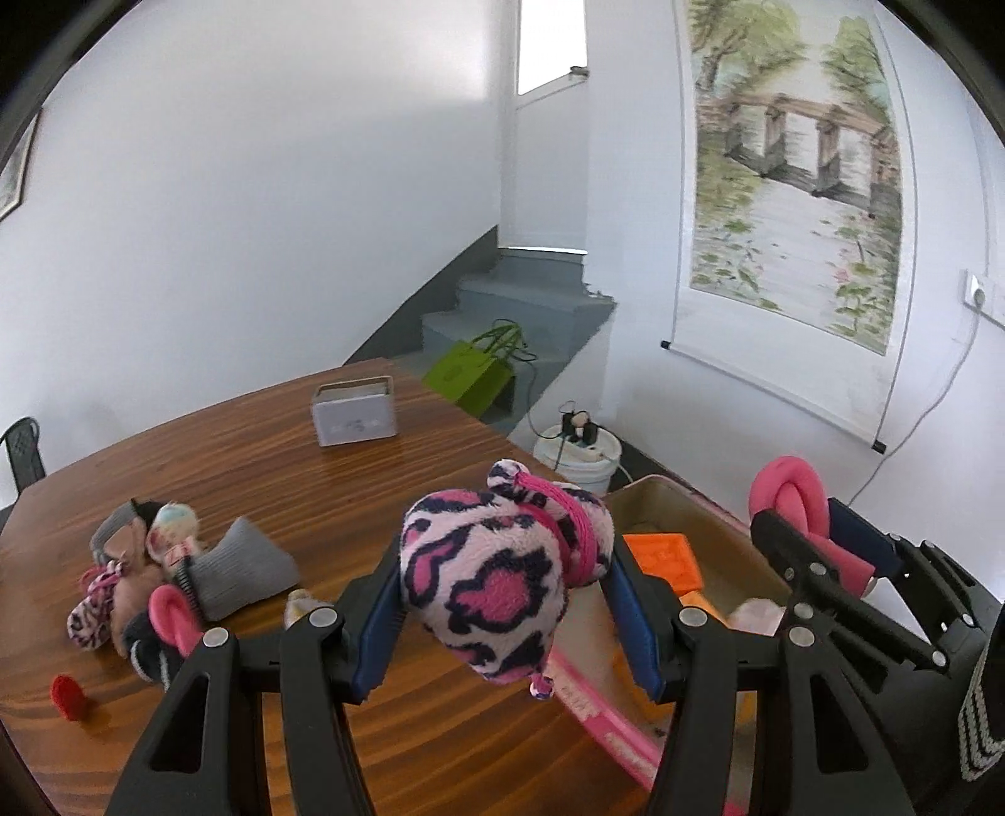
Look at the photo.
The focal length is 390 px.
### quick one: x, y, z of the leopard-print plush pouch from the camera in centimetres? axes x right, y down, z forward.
[-0.3, 2.8, 8.6]

